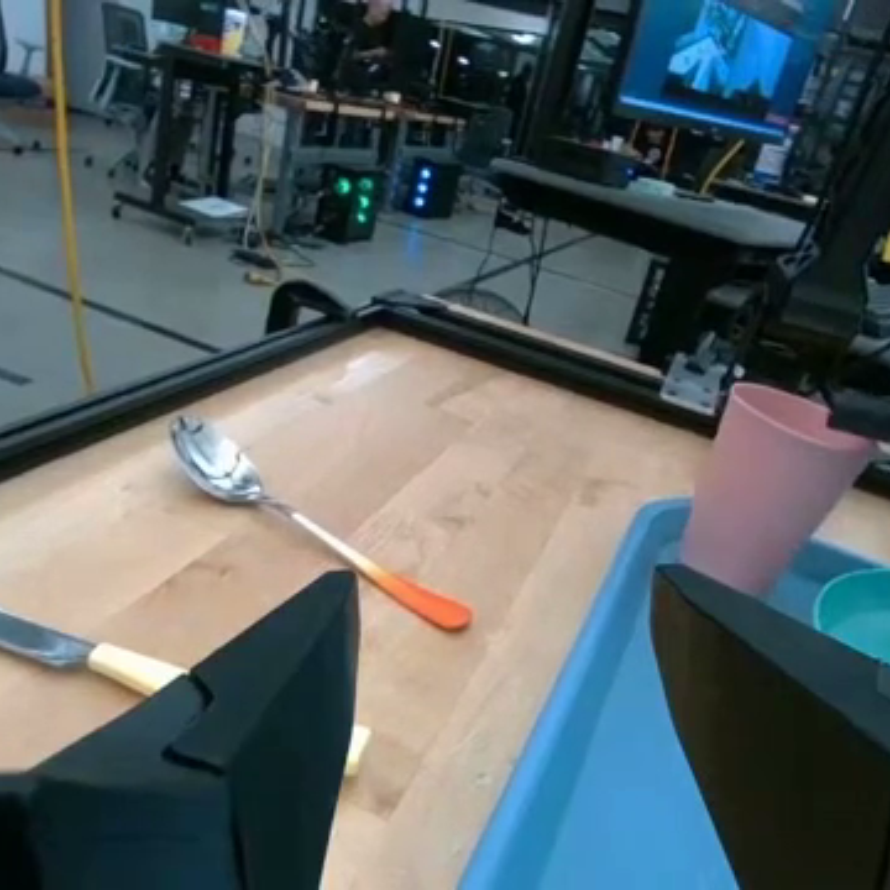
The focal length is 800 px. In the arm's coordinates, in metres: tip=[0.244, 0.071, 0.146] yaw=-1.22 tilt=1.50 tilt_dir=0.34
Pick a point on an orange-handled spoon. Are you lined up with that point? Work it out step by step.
Orange-handled spoon: pixel (211, 458)
Going straight down, the gripper lands: below the image
Error right in the image ≈ -0.099 m
Error up in the image ≈ 0.306 m
Image right, in the arm's axes = (cos(yaw), sin(yaw)) = (cos(-1.22), sin(-1.22)) = (0.344, -0.939)
Image up, in the arm's axes = (-sin(yaw), cos(yaw)) = (0.939, 0.344)
Move = error right · image right + error up · image up = -0.099 · (0.344, -0.939) + 0.306 · (0.939, 0.344) = (0.253, 0.198) m
Target = tip + move = (0.244, 0.071) + (0.253, 0.198) = (0.497, 0.269) m
Length of the move = √(0.253² + 0.198²) = 0.321 m
Lined up (within 0.02 m)? 0.321 ≥ 0.02, so no
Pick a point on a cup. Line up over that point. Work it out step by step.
Cup: pixel (782, 468)
Going straight down, the gripper lands: below the image
Error right in the image ≈ 0.194 m
Error up in the image ≈ 0.282 m
Image right, in the arm's axes = (cos(yaw), sin(yaw)) = (cos(-1.22), sin(-1.22)) = (0.344, -0.939)
Image up, in the arm's axes = (-sin(yaw), cos(yaw)) = (0.939, 0.344)
Move = error right · image right + error up · image up = 0.194 · (0.344, -0.939) + 0.282 · (0.939, 0.344) = (0.332, -0.085) m
Target = tip + move = (0.244, 0.071) + (0.332, -0.085) = (0.576, -0.014) m
Length of the move = √(0.332² + (-0.085)²) = 0.343 m
Lined up to begin with (within 0.02 m)? 0.343 ≥ 0.02, so no
